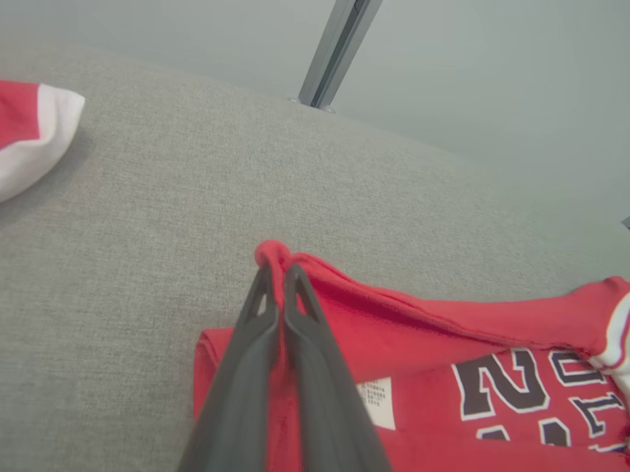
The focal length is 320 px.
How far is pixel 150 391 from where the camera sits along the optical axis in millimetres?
123

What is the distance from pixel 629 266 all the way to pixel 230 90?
517mm

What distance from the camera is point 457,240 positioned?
0.913 feet

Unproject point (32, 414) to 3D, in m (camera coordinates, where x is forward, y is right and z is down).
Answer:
(0.103, -0.104, 0.066)

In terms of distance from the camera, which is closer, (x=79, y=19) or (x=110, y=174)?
(x=110, y=174)

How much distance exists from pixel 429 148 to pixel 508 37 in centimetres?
35.6

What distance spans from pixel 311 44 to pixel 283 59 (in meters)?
0.05

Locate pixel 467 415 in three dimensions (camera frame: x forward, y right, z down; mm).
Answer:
(175, 83, 98)

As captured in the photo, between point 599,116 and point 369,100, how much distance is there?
50.4cm

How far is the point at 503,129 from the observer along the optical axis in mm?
734

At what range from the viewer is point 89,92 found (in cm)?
22.5

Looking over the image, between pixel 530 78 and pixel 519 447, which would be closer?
pixel 519 447

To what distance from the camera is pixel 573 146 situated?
780 millimetres

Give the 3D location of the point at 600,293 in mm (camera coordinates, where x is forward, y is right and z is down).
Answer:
(297, 255, 51)

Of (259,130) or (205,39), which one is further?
(205,39)

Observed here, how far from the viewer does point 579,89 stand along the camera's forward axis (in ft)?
2.20

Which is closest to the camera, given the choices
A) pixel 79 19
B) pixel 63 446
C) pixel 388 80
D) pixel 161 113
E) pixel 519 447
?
pixel 63 446

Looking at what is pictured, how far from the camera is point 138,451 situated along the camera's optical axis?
11.1cm

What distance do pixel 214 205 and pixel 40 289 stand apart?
0.10m

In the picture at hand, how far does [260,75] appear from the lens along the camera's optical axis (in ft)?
1.93

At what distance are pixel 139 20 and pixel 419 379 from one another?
623 mm

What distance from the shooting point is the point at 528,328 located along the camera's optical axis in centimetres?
21.9

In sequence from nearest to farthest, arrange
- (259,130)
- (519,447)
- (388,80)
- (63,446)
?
(63,446)
(519,447)
(259,130)
(388,80)
